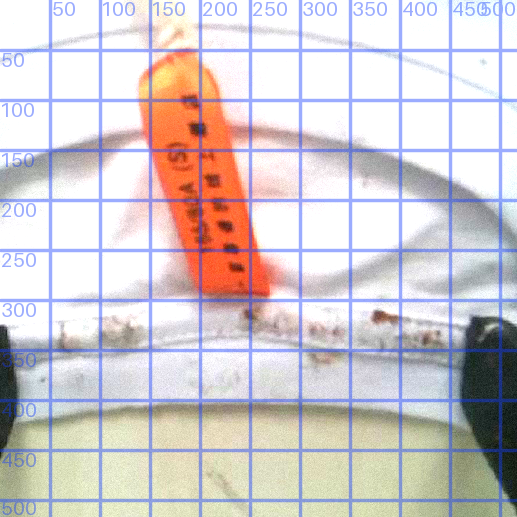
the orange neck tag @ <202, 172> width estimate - 1.2 centimetres
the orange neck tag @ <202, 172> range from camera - 9.4 centimetres
